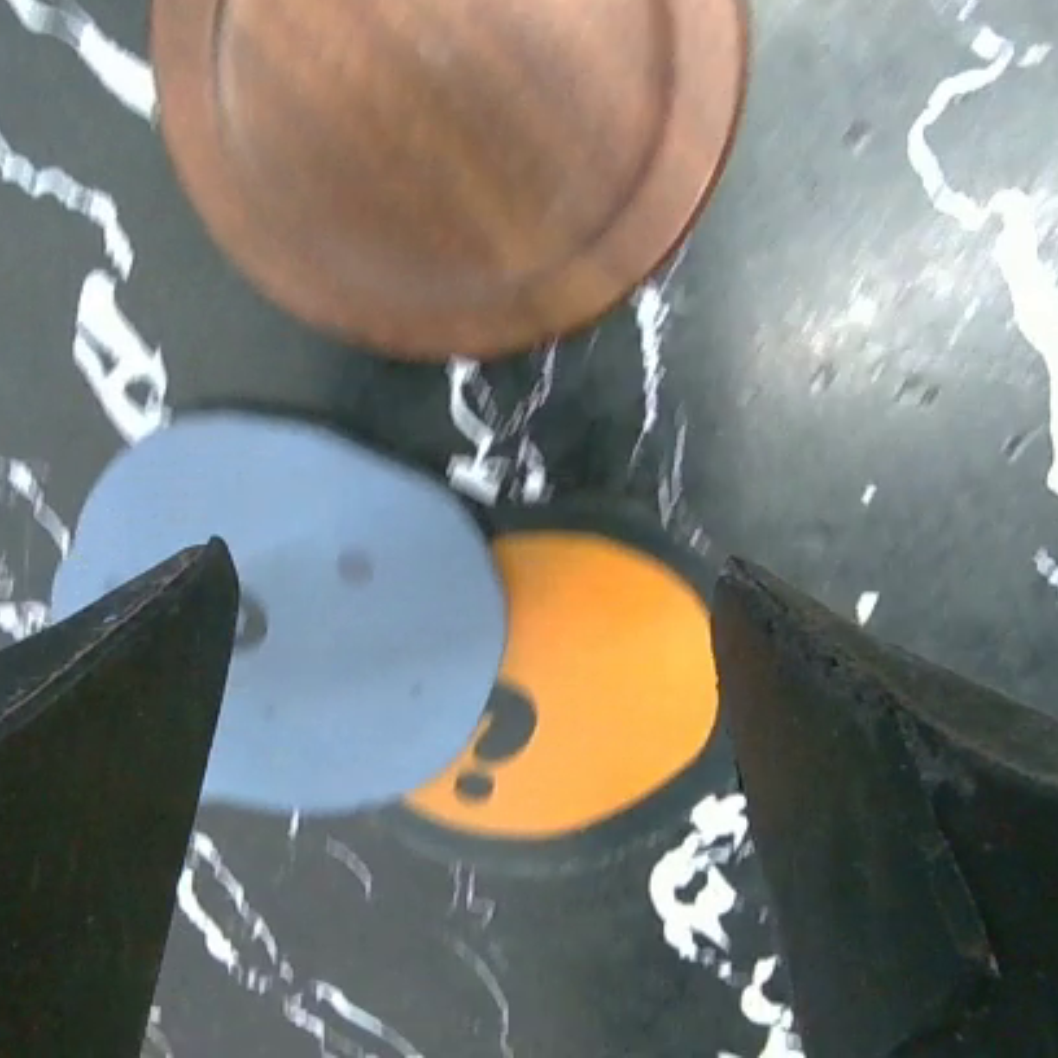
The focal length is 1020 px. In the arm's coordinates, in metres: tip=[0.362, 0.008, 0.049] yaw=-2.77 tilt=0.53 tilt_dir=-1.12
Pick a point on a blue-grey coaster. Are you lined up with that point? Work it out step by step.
Blue-grey coaster: pixel (369, 654)
Spot straight below the gripper: (479, 487)
Error right in the picture ≈ -0.020 m
Error up in the picture ≈ -0.031 m
Picture right, in the arm's axes = (cos(yaw), sin(yaw)) = (cos(-2.77), sin(-2.77)) = (-0.932, -0.363)
Picture up, in the arm's axes = (-sin(yaw), cos(yaw)) = (0.363, -0.932)
Move = error right × picture right + error up × picture up = -0.020 × (-0.932, -0.363) + (-0.031) × (0.363, -0.932) = (0.007, 0.036) m
Goal = tip + move = (0.362, 0.008) + (0.007, 0.036) = (0.369, 0.044) m
Length of the move = √(0.007² + 0.036²) = 0.037 m
Lined up (within 0.02 m)? 0.037 ≥ 0.02, so no
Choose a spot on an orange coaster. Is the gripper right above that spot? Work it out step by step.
Orange coaster: pixel (597, 719)
Spot straight below the gripper: (479, 487)
Error right in the picture ≈ 0.022 m
Error up in the picture ≈ -0.047 m
Picture right, in the arm's axes = (cos(yaw), sin(yaw)) = (cos(-2.77), sin(-2.77)) = (-0.932, -0.363)
Picture up, in the arm's axes = (-sin(yaw), cos(yaw)) = (0.363, -0.932)
Move = error right × picture right + error up × picture up = 0.022 × (-0.932, -0.363) + (-0.047) × (0.363, -0.932) = (-0.038, 0.036) m
Goal = tip + move = (0.362, 0.008) + (-0.038, 0.036) = (0.324, 0.044) m
Length of the move = √((-0.038)² + 0.036²) = 0.052 m
Lined up (within 0.02 m)? 0.052 ≥ 0.02, so no
